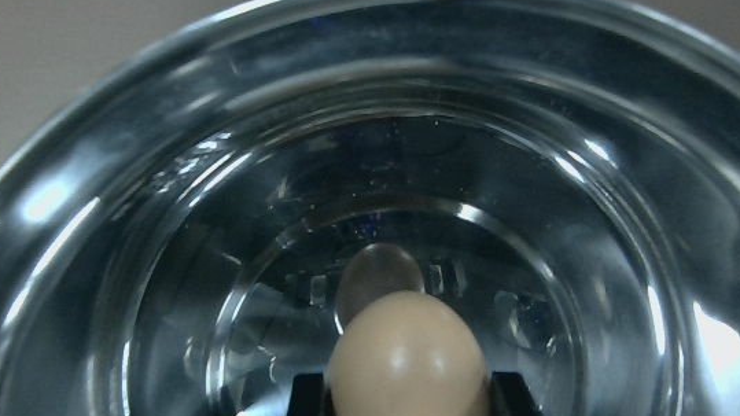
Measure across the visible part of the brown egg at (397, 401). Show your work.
True size ≈ 3.7 cm
Edge pixels: (332, 401), (488, 401)
Size in pixels = 488 - 332 = 156 px
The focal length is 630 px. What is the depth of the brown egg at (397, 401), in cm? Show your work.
Distance = focal length × true size / size in pixels = 630 × 3.7 / 156 = 14.9 cm
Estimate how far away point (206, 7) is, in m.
0.234
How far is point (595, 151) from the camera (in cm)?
18.7
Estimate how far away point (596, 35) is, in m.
0.159
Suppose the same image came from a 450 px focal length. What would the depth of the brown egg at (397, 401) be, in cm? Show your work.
Distance = focal length × true size / size in pixels = 450 × 3.7 / 156 = 10.7 cm
